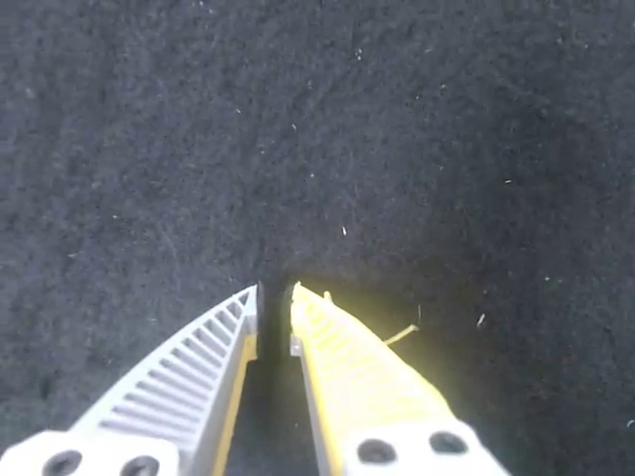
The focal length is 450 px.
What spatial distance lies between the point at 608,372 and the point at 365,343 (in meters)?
0.093

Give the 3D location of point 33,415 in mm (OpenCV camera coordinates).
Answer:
(-74, 50, 123)

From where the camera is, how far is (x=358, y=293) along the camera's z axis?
13.3 centimetres

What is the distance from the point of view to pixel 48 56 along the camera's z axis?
0.413 ft

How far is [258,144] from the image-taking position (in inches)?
5.17

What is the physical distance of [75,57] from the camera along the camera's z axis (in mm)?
127

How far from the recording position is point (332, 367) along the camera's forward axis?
0.312 ft

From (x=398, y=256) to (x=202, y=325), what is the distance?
0.061 meters

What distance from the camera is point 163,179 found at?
0.128m

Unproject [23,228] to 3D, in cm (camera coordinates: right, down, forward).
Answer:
(-7.7, -0.1, 12.4)

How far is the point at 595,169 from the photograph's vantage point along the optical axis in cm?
14.3

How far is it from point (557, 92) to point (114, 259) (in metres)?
0.142

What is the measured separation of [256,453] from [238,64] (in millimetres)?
111

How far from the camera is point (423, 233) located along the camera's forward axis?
13.6 centimetres

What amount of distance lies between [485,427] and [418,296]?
4.4 centimetres

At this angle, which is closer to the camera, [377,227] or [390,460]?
[390,460]

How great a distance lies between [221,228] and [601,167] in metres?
0.120

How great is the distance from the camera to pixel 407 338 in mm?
134

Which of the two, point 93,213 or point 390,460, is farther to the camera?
point 93,213

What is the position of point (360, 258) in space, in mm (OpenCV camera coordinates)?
(16, 8, 133)

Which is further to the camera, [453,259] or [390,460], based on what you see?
[453,259]
